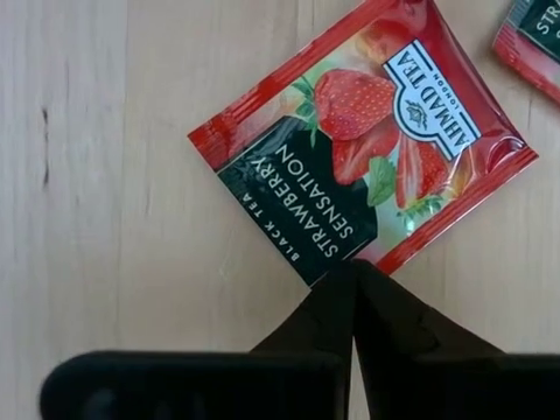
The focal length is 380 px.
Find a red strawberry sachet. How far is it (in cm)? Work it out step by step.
Location: (368, 144)
Edge pixels: (260, 225), (471, 67)
Size in the image = √((471 − 260)² + (225 − 67)²) = 264 px
Actual size ≈ 7.3 cm
Depth = focal length × actual size / size in the image = 380 × 7.3 / 264 = 10.5 cm
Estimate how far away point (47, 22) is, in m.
0.096
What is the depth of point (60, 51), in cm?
9.7
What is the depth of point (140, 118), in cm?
9.9
